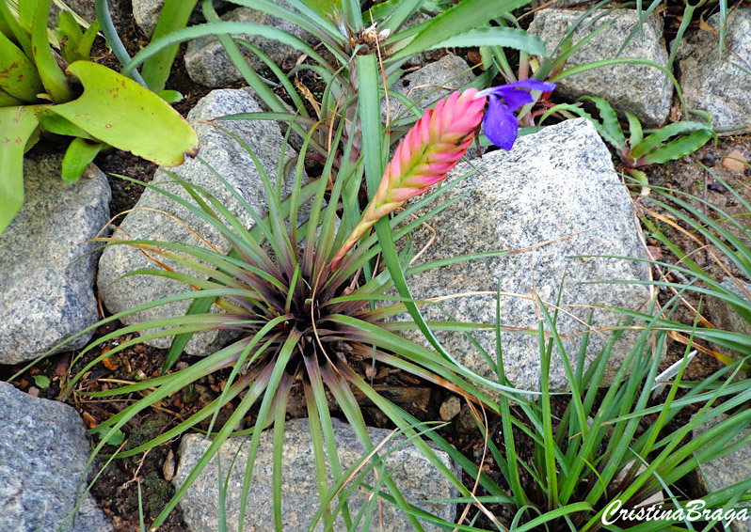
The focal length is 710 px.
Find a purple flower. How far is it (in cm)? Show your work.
Position in the image: (506, 107)
Edges: (488, 138), (528, 80)
Span in pixels = sqrt((528 - 488)**2 + (138 - 80)**2) = 70 px
True span ~ 5.0 cm
Distance from the camera = focal length * true span / span in pixels = 710 * 5.0 / 70 = 50.7 cm
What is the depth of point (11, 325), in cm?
74.3
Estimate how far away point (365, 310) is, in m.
0.73
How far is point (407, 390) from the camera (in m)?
0.78
